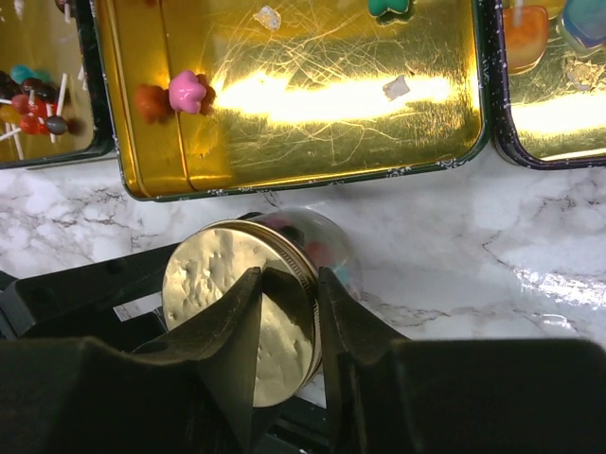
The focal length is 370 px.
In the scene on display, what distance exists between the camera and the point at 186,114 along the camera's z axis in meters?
0.23

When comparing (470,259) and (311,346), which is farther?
(470,259)

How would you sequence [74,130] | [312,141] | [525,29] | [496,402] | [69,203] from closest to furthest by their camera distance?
[496,402] < [525,29] < [312,141] < [74,130] < [69,203]

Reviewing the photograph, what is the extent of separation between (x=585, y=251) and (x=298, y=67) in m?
0.16

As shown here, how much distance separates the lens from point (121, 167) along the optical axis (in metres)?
0.19

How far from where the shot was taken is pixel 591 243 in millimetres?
158

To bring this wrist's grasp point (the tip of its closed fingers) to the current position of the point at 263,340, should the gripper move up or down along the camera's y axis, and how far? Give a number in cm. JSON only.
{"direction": "down", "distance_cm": 2.7}

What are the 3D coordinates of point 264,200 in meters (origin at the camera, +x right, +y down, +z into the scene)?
(-0.024, -0.017, 0.220)

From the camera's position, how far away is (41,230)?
0.31 metres

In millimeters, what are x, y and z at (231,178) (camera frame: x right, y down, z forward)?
(-44, -30, 220)

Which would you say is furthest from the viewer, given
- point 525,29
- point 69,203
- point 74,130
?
point 69,203

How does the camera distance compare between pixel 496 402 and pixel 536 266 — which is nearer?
pixel 496 402

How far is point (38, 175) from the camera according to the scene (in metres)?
0.30

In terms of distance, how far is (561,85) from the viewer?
0.15 metres

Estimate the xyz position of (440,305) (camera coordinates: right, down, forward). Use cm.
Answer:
(6.9, 3.9, 18.9)

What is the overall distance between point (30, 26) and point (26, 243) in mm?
177

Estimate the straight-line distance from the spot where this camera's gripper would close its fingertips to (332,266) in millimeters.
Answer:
33

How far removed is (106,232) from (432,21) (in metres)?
0.26

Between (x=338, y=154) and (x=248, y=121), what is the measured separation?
0.06 meters

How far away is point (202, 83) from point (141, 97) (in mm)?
36

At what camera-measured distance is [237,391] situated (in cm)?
8.9

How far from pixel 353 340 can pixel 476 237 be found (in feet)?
0.41

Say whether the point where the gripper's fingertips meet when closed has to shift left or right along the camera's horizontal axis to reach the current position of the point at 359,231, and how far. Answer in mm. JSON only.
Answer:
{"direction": "right", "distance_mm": 35}

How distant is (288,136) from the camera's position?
20.1 centimetres

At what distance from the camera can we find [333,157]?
7.59 inches

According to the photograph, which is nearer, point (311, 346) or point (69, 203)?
point (311, 346)

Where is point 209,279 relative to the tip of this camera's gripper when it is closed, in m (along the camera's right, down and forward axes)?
(-0.036, 0.002, 0.013)
